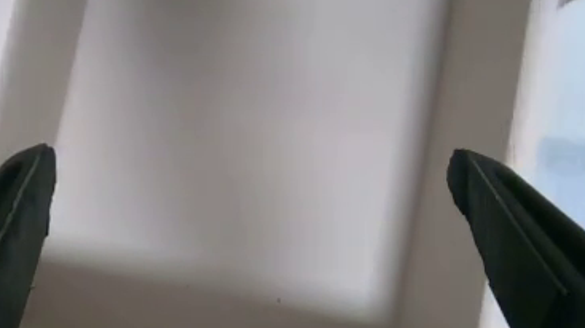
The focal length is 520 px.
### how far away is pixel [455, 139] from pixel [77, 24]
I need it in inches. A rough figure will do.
13 inches

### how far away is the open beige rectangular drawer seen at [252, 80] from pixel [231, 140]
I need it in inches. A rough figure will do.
2 inches

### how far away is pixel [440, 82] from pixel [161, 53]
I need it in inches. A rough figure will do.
10 inches

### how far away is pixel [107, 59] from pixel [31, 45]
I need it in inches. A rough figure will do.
4 inches

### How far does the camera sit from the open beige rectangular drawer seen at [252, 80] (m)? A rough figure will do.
0.46 metres

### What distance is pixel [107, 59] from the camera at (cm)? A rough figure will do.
44 centimetres

